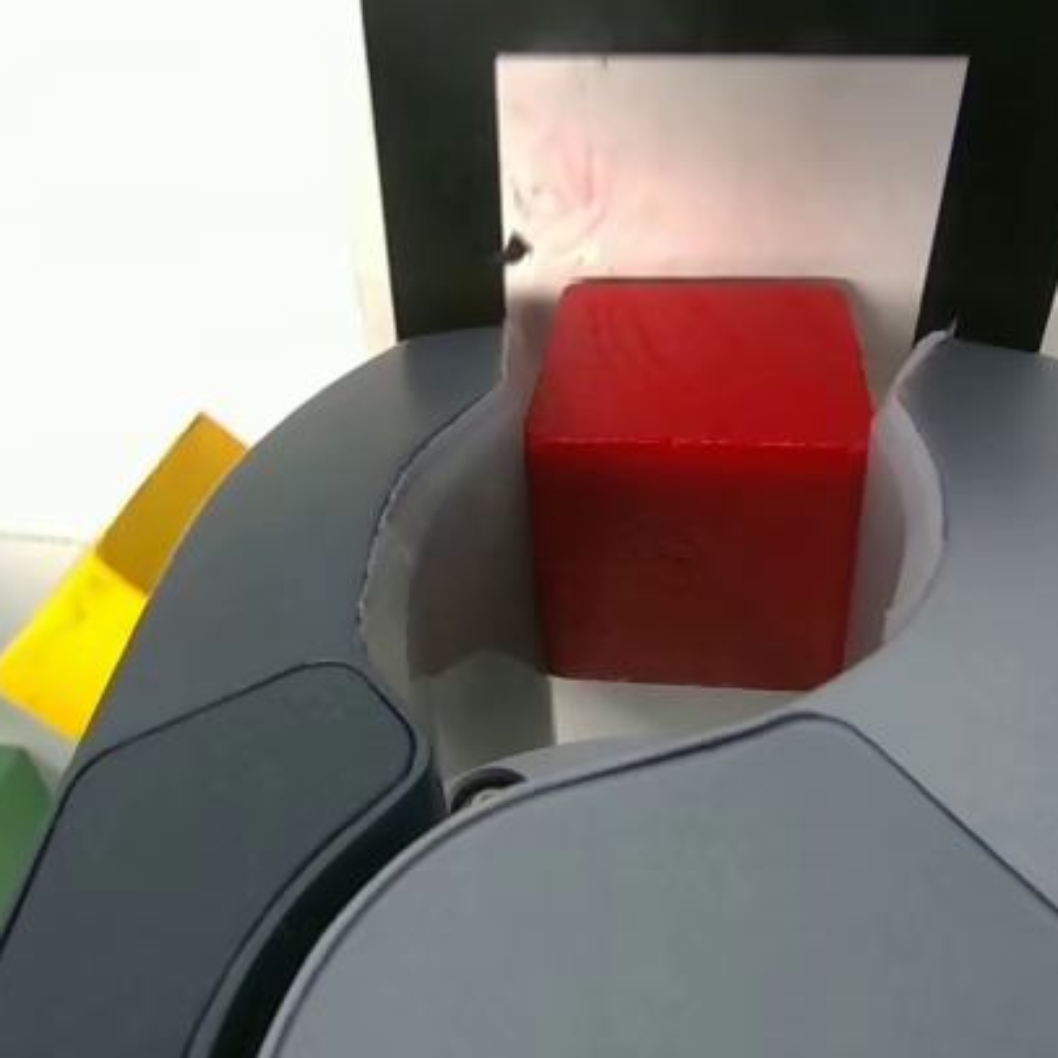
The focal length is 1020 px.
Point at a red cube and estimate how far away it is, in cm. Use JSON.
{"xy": [699, 413], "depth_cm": 11.7}
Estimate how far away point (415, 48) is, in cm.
13.9
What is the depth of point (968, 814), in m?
0.058
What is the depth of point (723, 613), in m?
0.124
